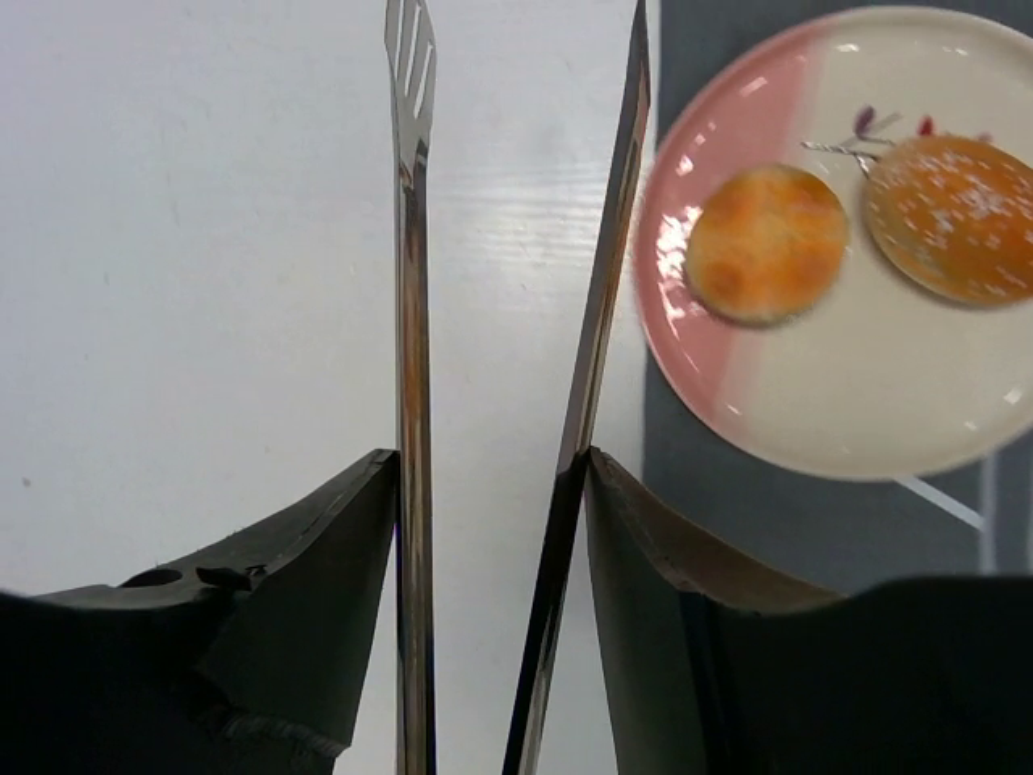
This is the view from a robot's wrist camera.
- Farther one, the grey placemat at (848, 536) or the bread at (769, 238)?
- the grey placemat
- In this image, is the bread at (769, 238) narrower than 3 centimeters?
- no
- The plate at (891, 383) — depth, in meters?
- 0.292 meters
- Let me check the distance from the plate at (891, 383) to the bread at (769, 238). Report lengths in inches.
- 3.8 inches
